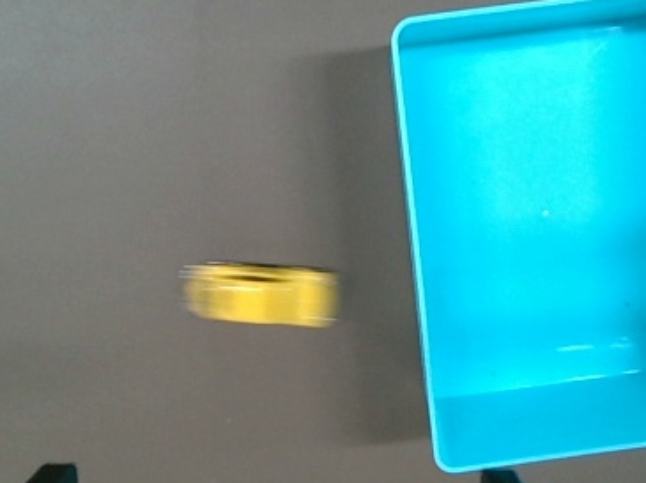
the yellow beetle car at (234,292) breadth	5 cm
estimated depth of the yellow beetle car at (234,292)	56 cm
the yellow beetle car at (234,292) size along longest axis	13 cm
